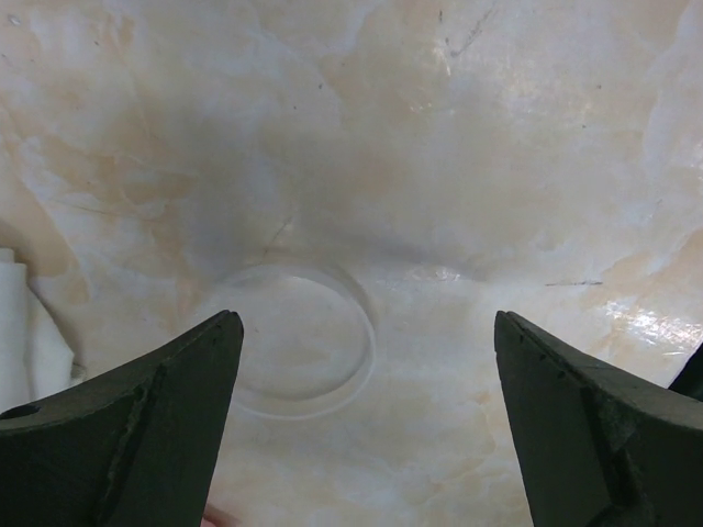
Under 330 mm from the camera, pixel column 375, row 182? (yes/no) yes
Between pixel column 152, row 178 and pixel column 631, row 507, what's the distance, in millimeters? 146
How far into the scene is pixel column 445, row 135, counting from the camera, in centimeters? 14.1
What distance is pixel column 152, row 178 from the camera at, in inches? 5.9
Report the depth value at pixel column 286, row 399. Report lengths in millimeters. 190
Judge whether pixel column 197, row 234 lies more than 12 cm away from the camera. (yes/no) yes
